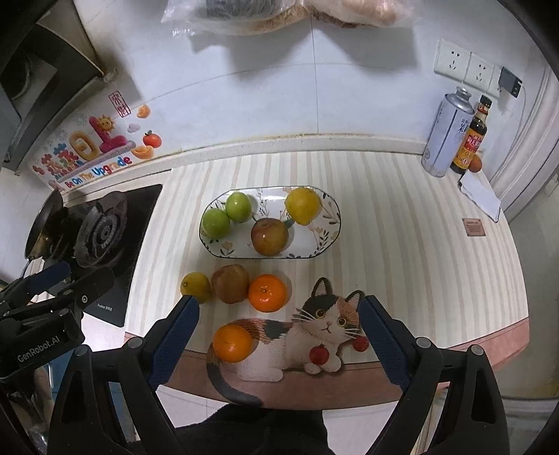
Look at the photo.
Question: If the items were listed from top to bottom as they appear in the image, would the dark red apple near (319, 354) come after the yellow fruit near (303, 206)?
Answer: Yes

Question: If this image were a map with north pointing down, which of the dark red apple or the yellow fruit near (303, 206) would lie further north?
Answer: The dark red apple

